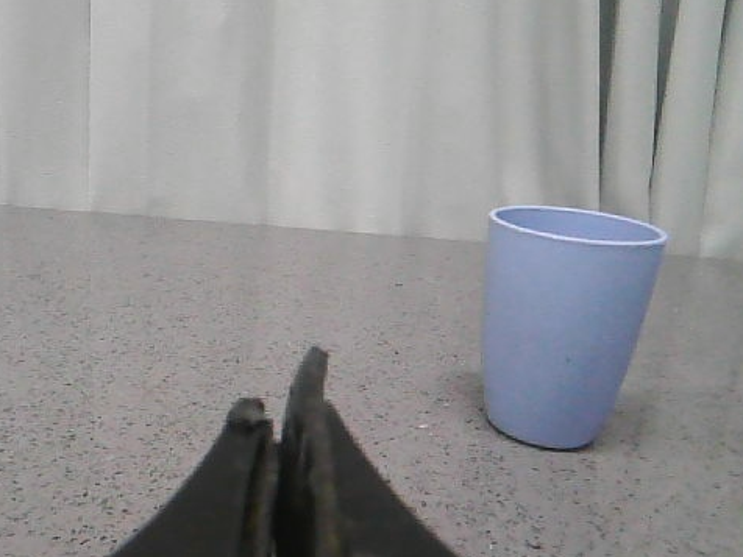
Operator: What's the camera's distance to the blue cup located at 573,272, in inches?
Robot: It's 13.1 inches away.
